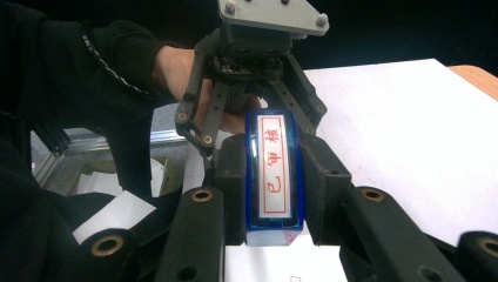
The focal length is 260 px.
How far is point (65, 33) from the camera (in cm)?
25.6
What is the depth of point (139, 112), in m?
0.284
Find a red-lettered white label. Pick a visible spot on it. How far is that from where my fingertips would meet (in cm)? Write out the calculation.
Where the fingertips would meet: at (268, 160), depth ~ 11.2 cm
Red-lettered white label: at (271, 140), depth ~ 9.1 cm
Ahead = object depth - fingertip depth = 9.1 - 11.2 = -2.1 cm
Right of the fingertips ~ 0.0 cm
Down from the fingertips ~ -0.9 cm
Total distance = sqrt(ahead**2 + right**2 + down**2) = sqrt((-2.1)**2 + 0.0**2 + (-0.9)**2) = 2.3 cm
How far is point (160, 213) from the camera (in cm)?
32.2
